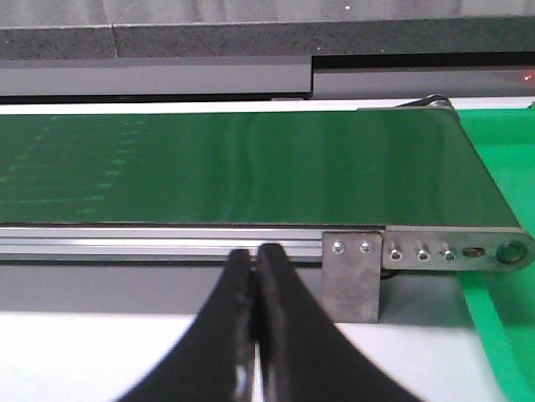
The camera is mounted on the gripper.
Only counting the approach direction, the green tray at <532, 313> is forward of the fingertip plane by 16.3 cm.
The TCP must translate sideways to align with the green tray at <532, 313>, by 16.5 cm right.
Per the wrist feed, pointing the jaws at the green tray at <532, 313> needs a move down.
